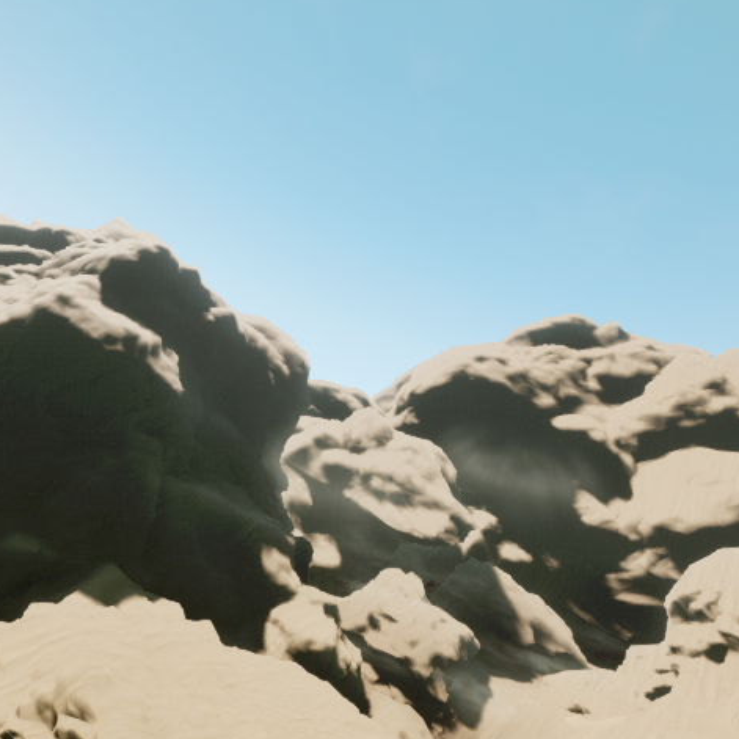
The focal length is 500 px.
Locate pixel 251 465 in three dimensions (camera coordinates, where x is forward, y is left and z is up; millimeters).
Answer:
(58909, 14244, -11615)

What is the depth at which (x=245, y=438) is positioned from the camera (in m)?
58.3

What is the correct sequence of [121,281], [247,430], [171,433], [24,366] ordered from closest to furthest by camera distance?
[24,366] < [171,433] < [121,281] < [247,430]

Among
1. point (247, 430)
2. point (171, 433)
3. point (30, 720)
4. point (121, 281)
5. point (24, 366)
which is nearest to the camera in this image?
point (30, 720)

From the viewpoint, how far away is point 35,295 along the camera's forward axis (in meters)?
41.3

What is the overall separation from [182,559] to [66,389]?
1648cm

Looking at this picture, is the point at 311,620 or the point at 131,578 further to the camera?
the point at 311,620

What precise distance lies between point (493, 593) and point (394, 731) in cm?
4350

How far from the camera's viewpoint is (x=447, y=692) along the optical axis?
54.1 metres

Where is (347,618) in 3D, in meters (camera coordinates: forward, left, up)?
(57.92, 2.74, -29.63)

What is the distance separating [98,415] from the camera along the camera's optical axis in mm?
39312

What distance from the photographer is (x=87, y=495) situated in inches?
1408

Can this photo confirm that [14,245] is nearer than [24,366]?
No

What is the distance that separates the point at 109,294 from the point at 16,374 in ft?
42.6

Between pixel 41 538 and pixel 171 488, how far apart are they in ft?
43.1

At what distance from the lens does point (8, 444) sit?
35.6 meters

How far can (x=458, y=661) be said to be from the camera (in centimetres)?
5631

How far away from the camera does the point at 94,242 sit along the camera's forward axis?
2231 inches

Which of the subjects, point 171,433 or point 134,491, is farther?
point 171,433

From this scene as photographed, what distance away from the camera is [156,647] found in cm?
2720

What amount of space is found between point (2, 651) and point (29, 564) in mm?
10483

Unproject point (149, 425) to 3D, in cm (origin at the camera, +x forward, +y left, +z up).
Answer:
(4537, 2053, -536)

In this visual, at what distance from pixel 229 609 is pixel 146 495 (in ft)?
39.3
